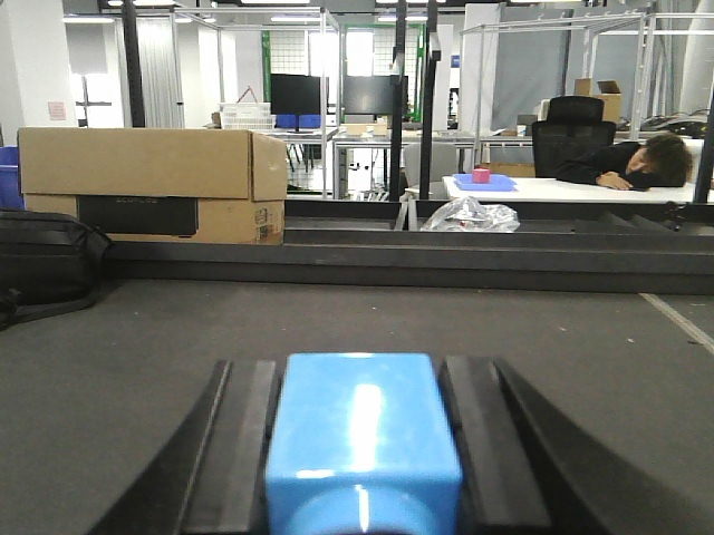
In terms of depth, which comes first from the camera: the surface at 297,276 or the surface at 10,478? The surface at 10,478 is nearer.
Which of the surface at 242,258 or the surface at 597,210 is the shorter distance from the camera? The surface at 242,258 is in front.
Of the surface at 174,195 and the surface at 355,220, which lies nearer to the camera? The surface at 174,195, I think.
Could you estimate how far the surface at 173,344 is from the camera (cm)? It's roughly 80.0 centimetres from the lens.
